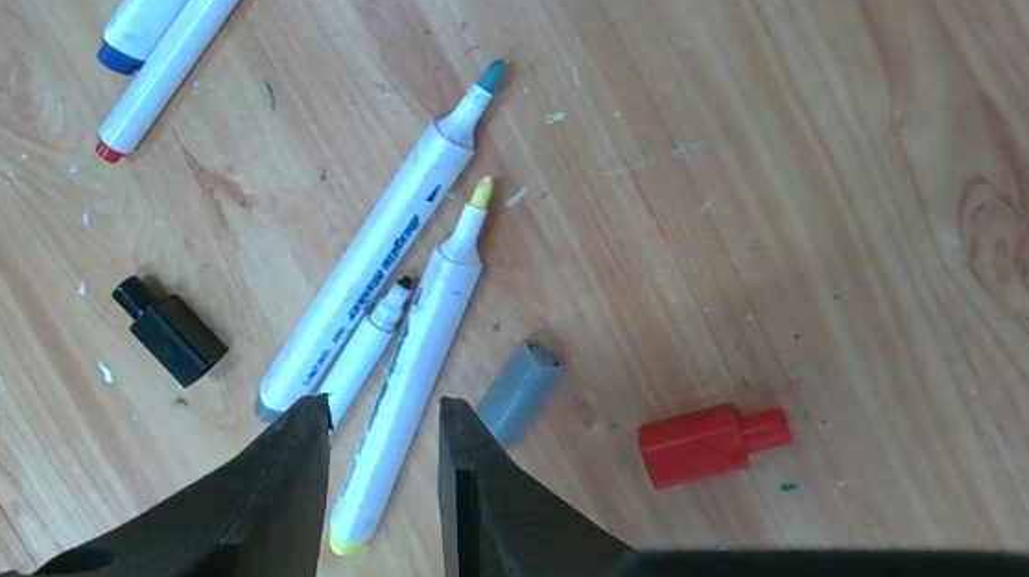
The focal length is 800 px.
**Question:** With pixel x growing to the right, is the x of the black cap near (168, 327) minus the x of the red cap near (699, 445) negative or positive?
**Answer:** negative

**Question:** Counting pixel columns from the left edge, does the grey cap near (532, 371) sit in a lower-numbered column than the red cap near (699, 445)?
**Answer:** yes

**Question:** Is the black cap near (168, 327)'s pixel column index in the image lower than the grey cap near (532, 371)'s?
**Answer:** yes

